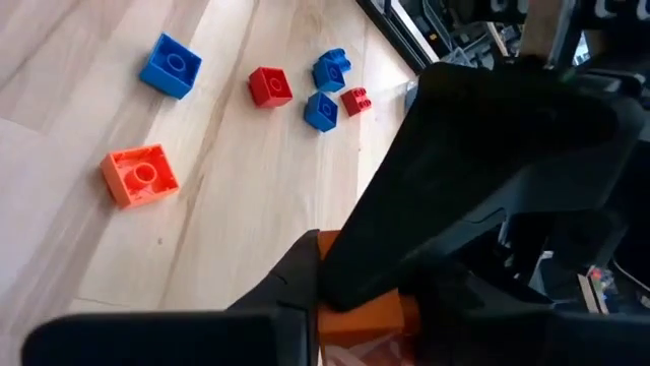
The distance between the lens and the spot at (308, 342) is 5.9 cm.
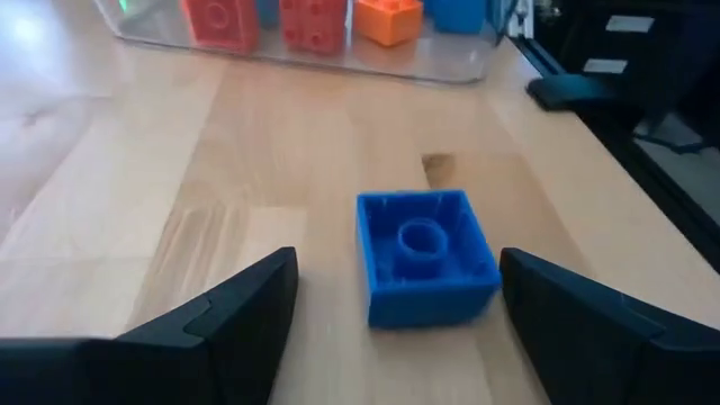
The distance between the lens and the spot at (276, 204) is 13.2 cm.
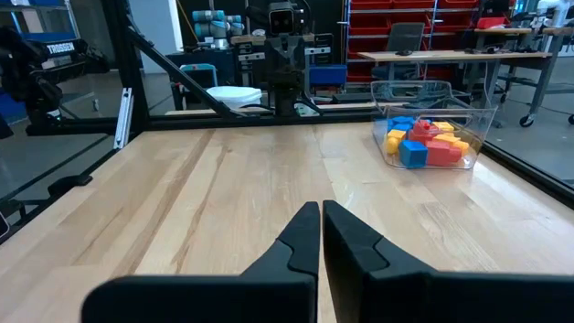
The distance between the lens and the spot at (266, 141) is 64.6 cm.
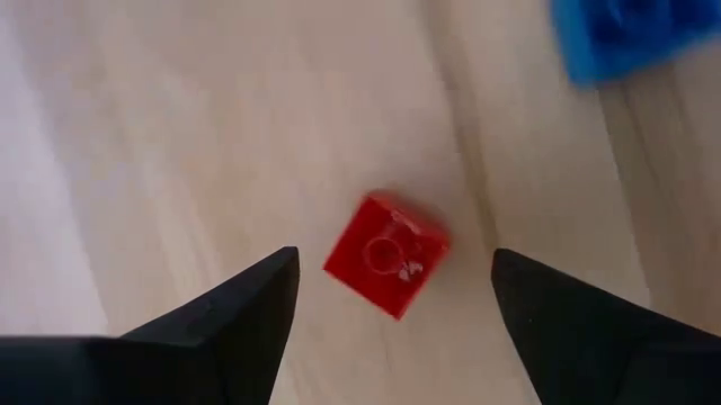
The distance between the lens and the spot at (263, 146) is 15.2 cm.
